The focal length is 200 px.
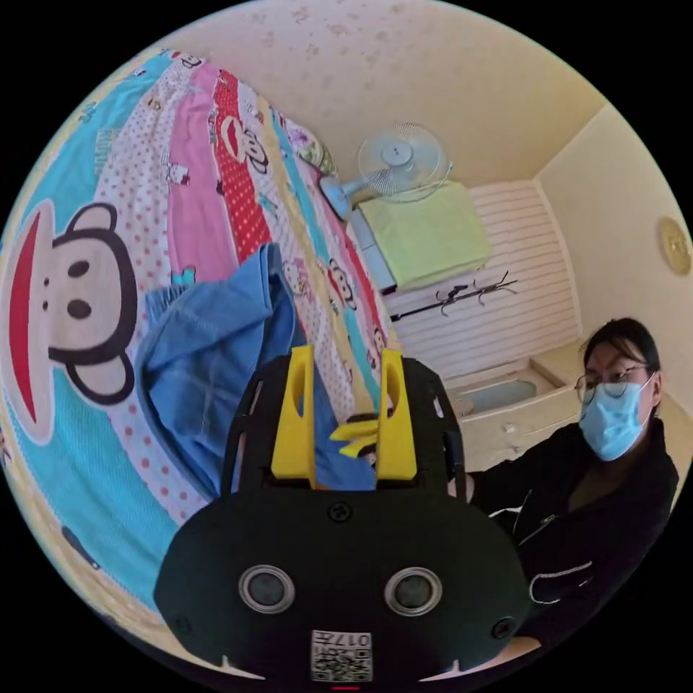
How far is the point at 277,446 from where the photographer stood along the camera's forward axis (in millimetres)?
68

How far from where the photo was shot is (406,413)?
0.081 m

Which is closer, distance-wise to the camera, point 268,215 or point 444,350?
point 268,215

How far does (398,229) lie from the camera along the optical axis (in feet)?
4.959

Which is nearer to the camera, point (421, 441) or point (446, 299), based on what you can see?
point (421, 441)

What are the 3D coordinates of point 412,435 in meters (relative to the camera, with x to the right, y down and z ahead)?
(0.023, 0.032, 0.073)

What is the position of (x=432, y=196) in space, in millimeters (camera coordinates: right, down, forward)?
(706, -1366, 1397)

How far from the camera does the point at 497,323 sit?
71.10 inches

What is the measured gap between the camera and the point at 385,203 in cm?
145.3

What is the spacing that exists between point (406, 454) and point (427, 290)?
6.674 feet

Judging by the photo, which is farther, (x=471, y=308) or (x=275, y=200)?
(x=471, y=308)

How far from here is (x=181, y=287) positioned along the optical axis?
0.147 m

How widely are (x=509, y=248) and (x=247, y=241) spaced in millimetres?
2399

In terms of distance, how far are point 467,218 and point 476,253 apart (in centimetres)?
33.7

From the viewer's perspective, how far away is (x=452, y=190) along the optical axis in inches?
53.42

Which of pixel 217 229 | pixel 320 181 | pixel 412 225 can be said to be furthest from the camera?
pixel 412 225

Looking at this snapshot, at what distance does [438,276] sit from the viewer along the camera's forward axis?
5.317ft

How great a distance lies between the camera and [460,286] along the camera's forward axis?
5.573ft

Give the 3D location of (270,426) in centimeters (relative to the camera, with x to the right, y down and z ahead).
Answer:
(-3.2, 2.9, 7.4)

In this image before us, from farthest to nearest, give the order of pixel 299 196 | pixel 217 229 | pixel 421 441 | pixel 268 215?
pixel 299 196
pixel 268 215
pixel 217 229
pixel 421 441

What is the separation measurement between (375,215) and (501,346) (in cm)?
183.7

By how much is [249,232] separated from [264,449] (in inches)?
12.45

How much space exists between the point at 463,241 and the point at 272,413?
1.994 meters
